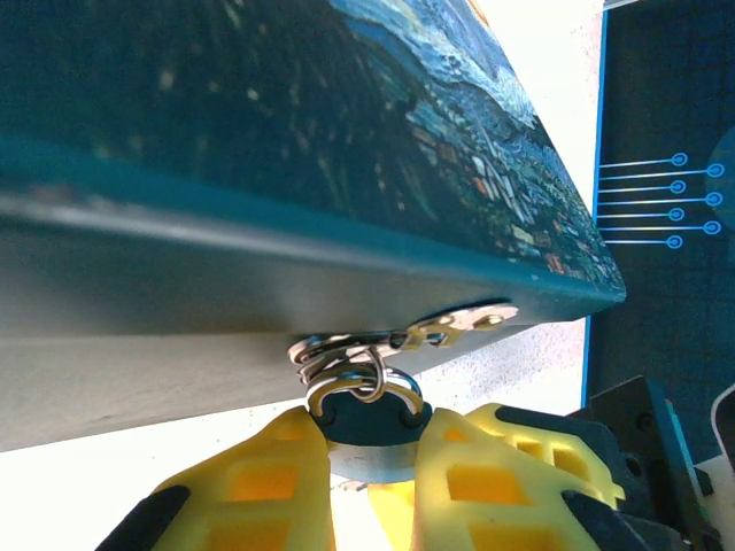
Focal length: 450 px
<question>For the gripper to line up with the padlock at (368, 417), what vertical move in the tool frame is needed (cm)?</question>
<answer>1.0 centimetres up</answer>
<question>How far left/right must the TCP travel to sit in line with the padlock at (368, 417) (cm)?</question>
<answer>0.1 centimetres left</answer>
